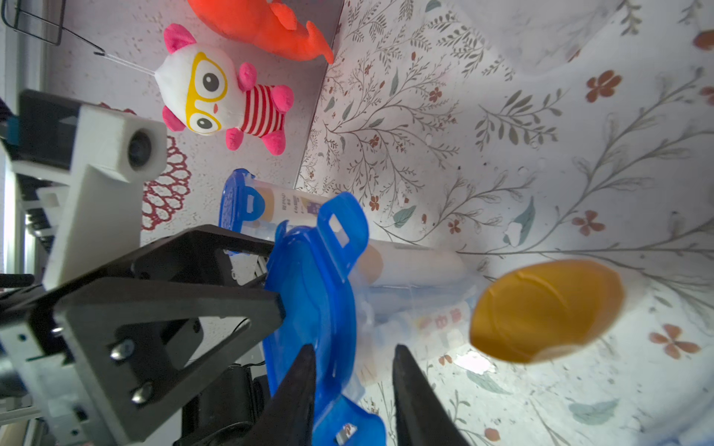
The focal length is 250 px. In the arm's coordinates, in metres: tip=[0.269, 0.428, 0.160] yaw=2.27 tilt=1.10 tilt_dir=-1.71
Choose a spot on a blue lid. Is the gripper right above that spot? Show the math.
Blue lid: pixel (306, 245)
Spot straight below the gripper: (355, 360)
Gap right in the picture ≈ -0.024 m
Gap up in the picture ≈ 0.043 m
Picture right, in the arm's axes = (cos(yaw), sin(yaw)) = (cos(2.27), sin(2.27)) = (-0.644, 0.765)
Picture up, in the arm's axes = (-sin(yaw), cos(yaw)) = (-0.765, -0.644)
Move = gap right * picture right + gap up * picture up = -0.024 * (-0.644, 0.765) + 0.043 * (-0.765, -0.644) = (-0.017, -0.046) m
Target = tip + move = (0.269, 0.428) + (-0.017, -0.046) = (0.252, 0.382) m
Distance to move = sqrt((-0.017)^2 + (-0.046)^2) = 0.049 m
Lined up (within 0.02 m)? 0.049 >= 0.02, so no
